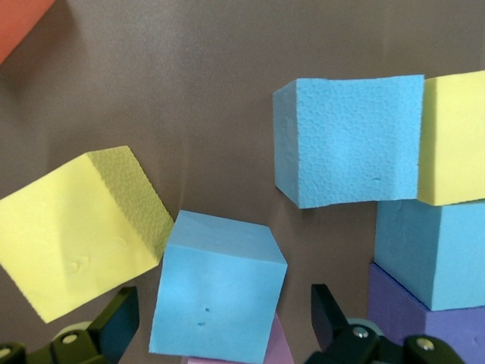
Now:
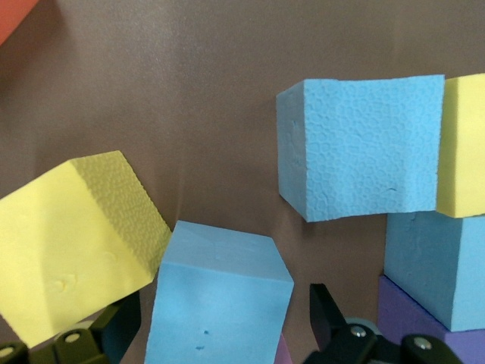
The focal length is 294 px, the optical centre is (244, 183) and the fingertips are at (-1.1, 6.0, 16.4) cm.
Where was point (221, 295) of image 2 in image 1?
[221, 276]
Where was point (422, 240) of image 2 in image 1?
[407, 227]
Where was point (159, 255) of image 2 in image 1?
[164, 242]
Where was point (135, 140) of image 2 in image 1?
[140, 135]
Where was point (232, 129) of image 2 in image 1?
[231, 124]
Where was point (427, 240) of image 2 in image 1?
[411, 228]
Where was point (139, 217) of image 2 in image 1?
[145, 207]
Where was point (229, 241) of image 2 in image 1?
[229, 229]
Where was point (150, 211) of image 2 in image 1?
[155, 202]
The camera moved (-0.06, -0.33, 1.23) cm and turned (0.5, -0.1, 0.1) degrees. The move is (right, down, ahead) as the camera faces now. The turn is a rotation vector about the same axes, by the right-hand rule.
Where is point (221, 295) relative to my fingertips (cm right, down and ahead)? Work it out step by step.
In image 1: (221, 276)
Lens distortion: small
Corrected for the turn = (221, 276) rotated by (-0.5, 0.1, -0.1) degrees = (222, 279)
Shift in y = 279 - 295 = -16 px
Pixels from centre = 279 - 183 = 96 px
Depth = (focal length * move down - pixels from centre * move ahead) / shift = (294 * (-0.33) - 96 * 1.23) / (-16) = (-97.02 - 118.08) / (-16) = -215.1 / (-16) = 13.4 cm
Right of the camera = (x - centre x) * depth / focal length = (221 - 244) * 13.4 / 294 = -1.0 cm
Down from the camera = (y - centre y) * depth / focal length = (295 - 183) * 13.4 / 294 = 5.1 cm
From the fingertips = (right, down, depth) - fingertips = (-1.0, 5.1, 13.4) - (-1.1, 6.0, 16.4) = (0.1, -0.9, -3.0) cm
Between the fingers? maybe
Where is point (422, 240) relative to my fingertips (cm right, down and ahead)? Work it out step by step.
In image 1: (407, 227)
Lens distortion: small
Corrected for the turn = (407, 227) rotated by (-0.5, 0.1, -0.1) degrees = (408, 229)
Shift in x = 408 - 422 = -14 px
Pixels from centre = 408 - 244 = 164 px
Depth = (focal length * move right - pixels from centre * move ahead) / shift = (294 * (-0.06) - 164 * 1.23) / (-14) = (-17.64 - 201.72) / (-14) = -219.36 / (-14) = 15.7 cm
Right of the camera = (x - centre x) * depth / focal length = (422 - 244) * 15.7 / 294 = 9.5 cm
Down from the camera = (y - centre y) * depth / focal length = (240 - 183) * 15.7 / 294 = 3.0 cm
From the fingertips = (right, down, depth) - fingertips = (9.5, 3.0, 15.7) - (-1.1, 6.0, 16.4) = (10.6, -3.0, -0.7) cm
Between the fingers? no
